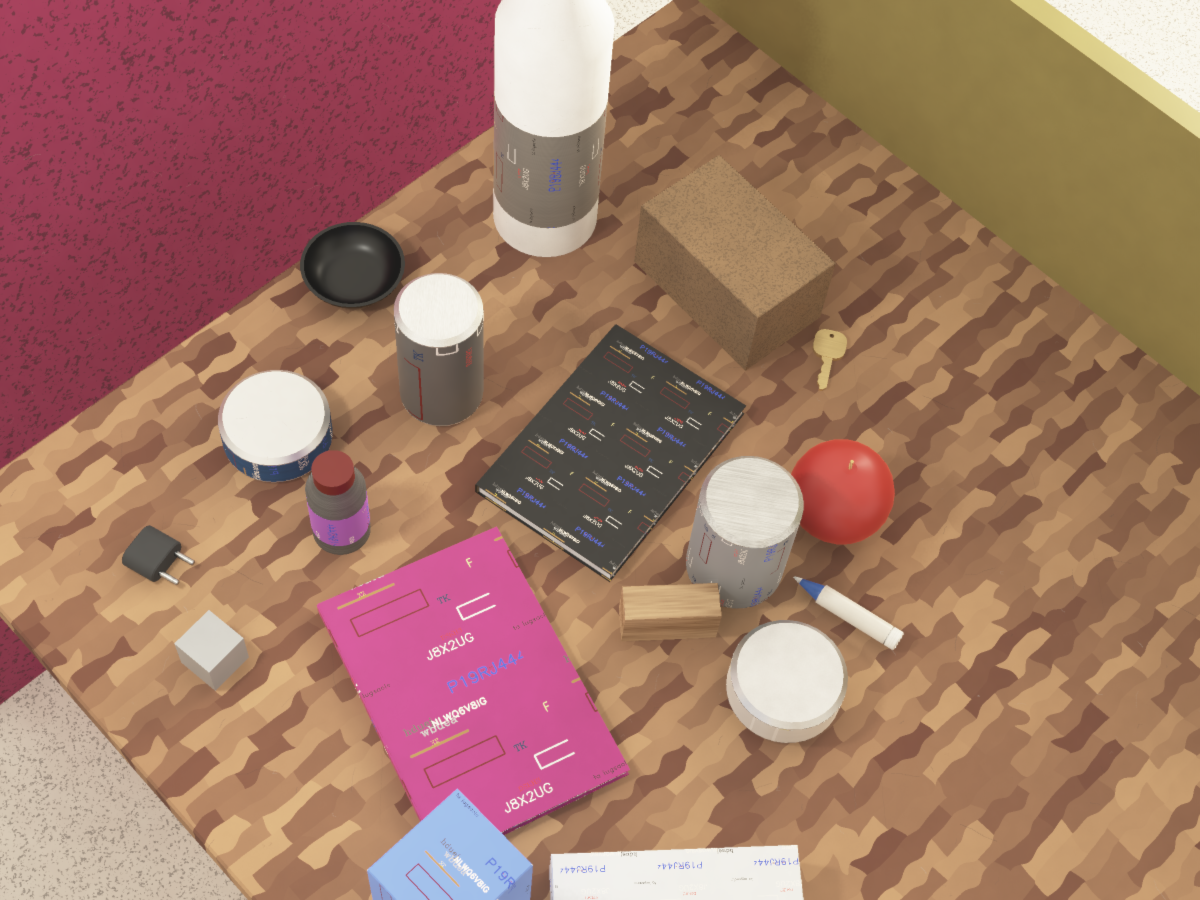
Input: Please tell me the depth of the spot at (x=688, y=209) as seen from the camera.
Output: 4.7 ft
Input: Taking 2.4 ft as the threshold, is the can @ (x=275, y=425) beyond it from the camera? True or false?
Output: true
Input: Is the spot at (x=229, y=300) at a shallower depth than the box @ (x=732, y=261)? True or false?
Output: false
